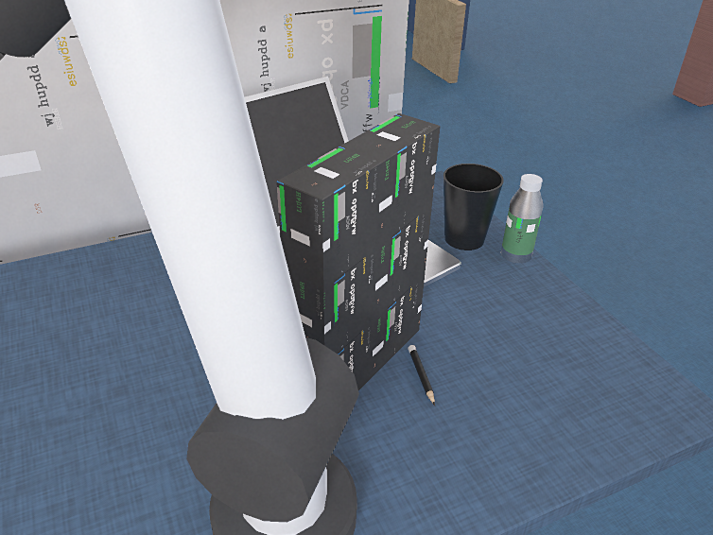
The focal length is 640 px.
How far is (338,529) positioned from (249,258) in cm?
30.1

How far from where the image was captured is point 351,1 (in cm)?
116.4

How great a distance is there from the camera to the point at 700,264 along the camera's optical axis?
2.138 metres

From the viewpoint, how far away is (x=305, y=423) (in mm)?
502

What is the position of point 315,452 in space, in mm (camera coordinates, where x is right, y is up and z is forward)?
(-32, -144, 500)

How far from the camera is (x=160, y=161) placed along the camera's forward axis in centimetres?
37.5

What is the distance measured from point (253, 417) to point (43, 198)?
0.826m

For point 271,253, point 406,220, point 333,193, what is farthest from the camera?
point 406,220

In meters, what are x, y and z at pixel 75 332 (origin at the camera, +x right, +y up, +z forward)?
(-0.369, -0.085, 0.843)

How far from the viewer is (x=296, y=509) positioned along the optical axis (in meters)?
0.506

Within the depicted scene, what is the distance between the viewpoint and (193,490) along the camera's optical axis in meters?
0.657

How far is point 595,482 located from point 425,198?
1.161 feet

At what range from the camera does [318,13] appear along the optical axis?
1151 millimetres

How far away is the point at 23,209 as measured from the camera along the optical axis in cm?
112.1

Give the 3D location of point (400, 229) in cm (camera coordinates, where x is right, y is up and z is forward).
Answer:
(4.8, 4.2, 69.7)

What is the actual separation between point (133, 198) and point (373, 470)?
2.486 feet

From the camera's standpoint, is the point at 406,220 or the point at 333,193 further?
the point at 406,220

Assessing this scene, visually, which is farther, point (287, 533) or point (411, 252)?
point (411, 252)

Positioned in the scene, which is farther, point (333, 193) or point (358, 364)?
point (358, 364)

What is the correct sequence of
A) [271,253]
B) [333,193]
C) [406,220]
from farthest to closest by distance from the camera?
[406,220]
[333,193]
[271,253]

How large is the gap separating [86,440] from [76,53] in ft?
2.080

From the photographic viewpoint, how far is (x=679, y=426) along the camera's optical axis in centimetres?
73.4

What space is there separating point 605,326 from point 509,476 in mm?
300
